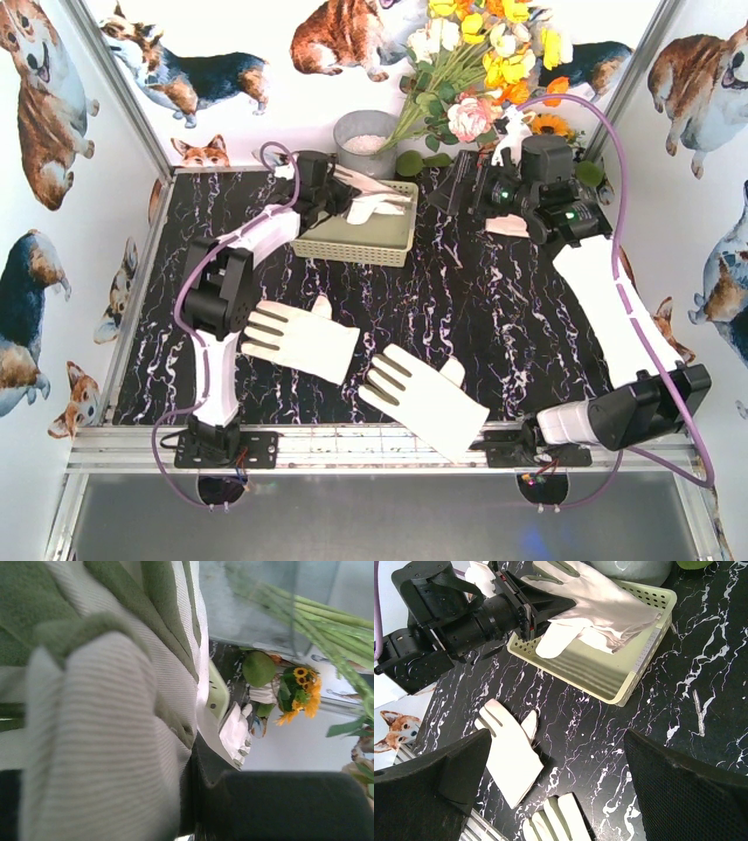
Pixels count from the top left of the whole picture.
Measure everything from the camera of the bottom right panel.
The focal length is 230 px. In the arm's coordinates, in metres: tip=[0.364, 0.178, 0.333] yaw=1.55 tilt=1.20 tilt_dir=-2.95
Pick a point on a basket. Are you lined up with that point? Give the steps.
Basket: at (640, 671)
Spot straight below the gripper: (643, 757)
Offset right in the image ≈ 0.017 m
Offset up in the image ≈ 0.141 m
Image right, in the arm's axes = (cos(yaw), sin(yaw)) = (cos(1.55), sin(1.55)) = (0.021, 1.000)
Image up, in the arm's axes = (-sin(yaw), cos(yaw)) = (-1.000, 0.021)
Move = offset right * image right + offset up * image up = 0.017 * (0.021, 1.000) + 0.141 * (-1.000, 0.021) = (-0.141, 0.020) m
Target = tip + move = (0.364, 0.178) + (-0.141, 0.020) = (0.223, 0.198) m
Length of the move = sqrt((-0.141)^2 + 0.020^2) = 0.142 m
Lined up (within 0.02 m)? 0.142 >= 0.02, so no
